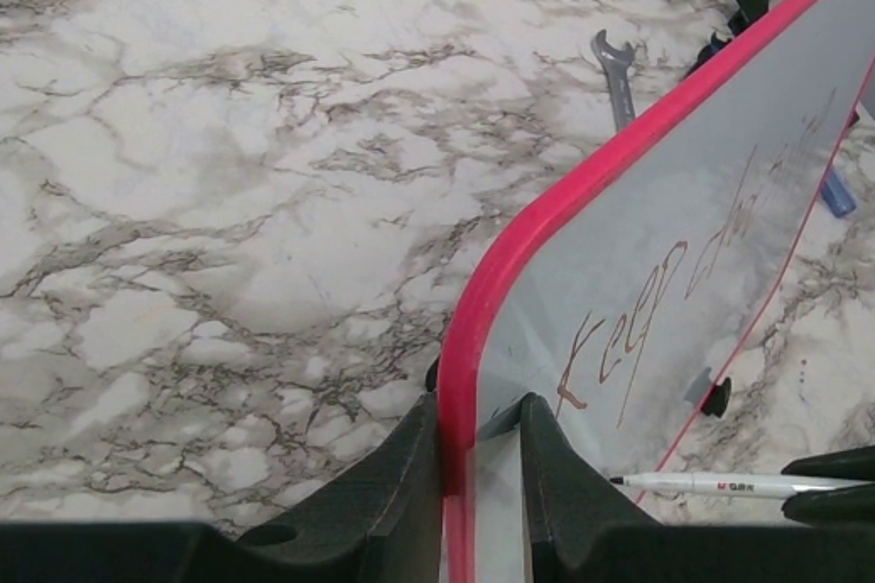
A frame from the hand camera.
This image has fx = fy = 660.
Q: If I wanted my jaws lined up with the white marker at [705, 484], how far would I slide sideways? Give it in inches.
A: About 3.5 inches to the right.
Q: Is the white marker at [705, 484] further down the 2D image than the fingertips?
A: Yes.
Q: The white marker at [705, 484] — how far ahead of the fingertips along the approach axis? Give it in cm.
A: Around 4.8 centimeters forward.
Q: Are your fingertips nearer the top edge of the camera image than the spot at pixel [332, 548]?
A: Yes.
